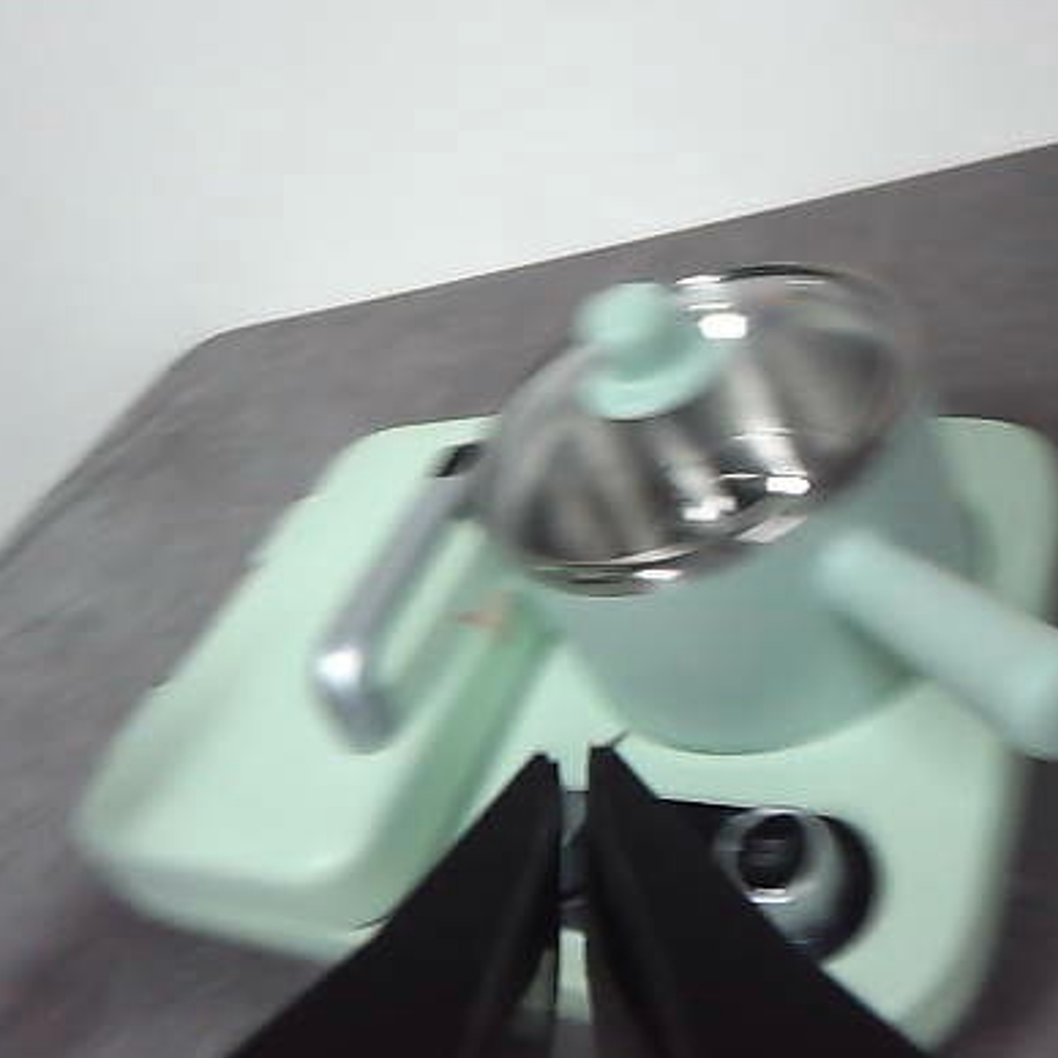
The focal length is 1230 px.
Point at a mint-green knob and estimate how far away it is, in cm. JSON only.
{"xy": [658, 358], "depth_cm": 39.1}
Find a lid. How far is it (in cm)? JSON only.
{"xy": [713, 404], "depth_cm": 40.1}
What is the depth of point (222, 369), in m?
1.073
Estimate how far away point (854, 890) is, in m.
0.352
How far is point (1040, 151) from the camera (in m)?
0.731
